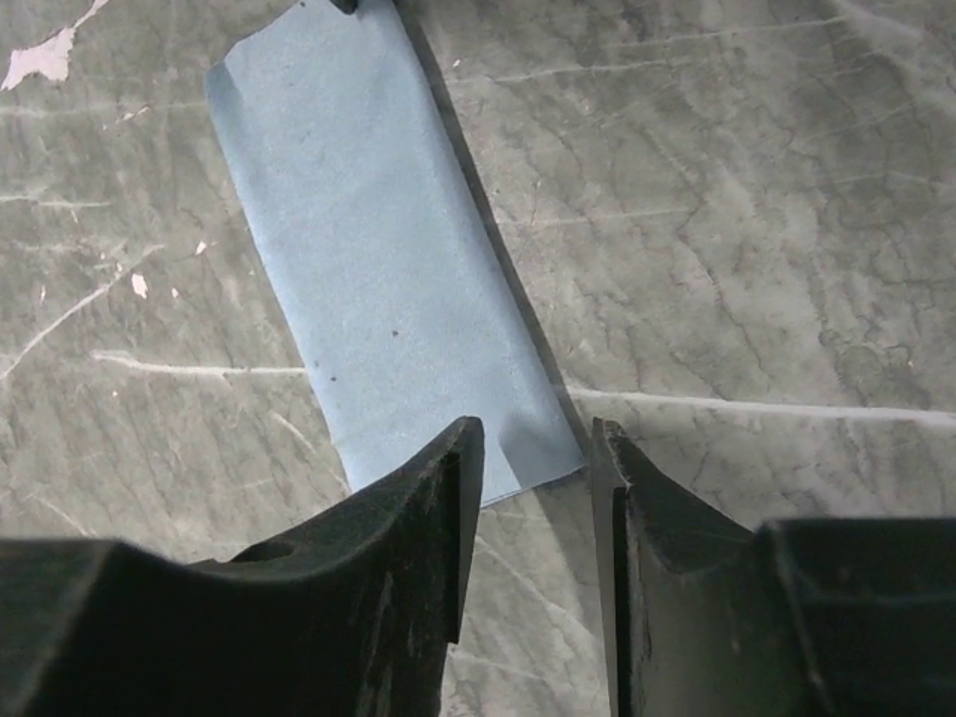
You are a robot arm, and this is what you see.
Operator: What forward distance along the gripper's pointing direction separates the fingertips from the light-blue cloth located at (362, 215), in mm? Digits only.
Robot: 57
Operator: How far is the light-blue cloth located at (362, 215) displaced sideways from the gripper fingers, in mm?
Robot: left by 47
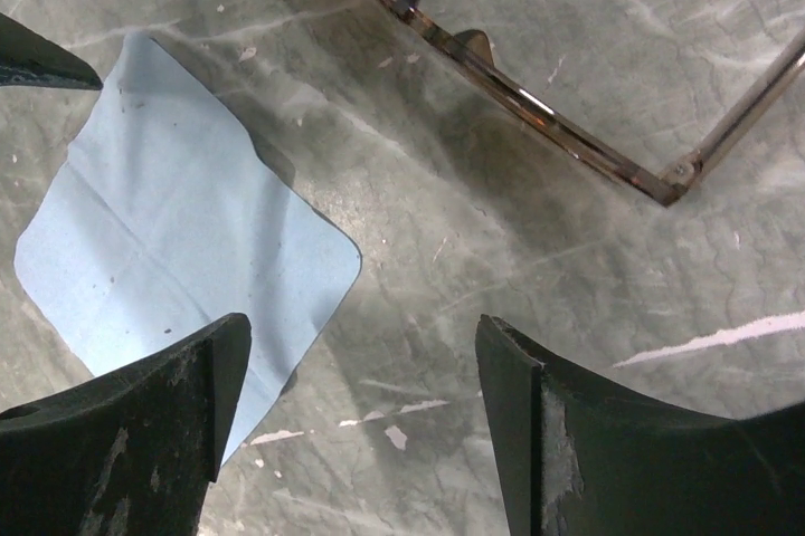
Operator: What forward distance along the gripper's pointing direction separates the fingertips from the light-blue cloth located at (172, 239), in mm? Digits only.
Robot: 49
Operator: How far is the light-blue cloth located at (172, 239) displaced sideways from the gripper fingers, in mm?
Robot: left by 77
